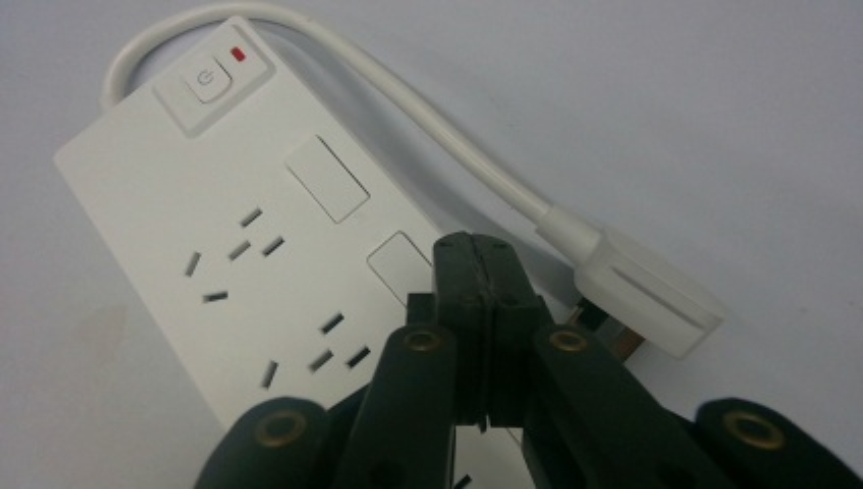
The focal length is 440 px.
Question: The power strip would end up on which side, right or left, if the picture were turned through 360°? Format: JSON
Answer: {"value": "left"}

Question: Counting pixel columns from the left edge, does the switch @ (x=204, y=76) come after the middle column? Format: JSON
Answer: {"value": "no"}

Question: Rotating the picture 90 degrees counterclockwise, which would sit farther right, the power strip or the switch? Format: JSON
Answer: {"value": "the power strip"}

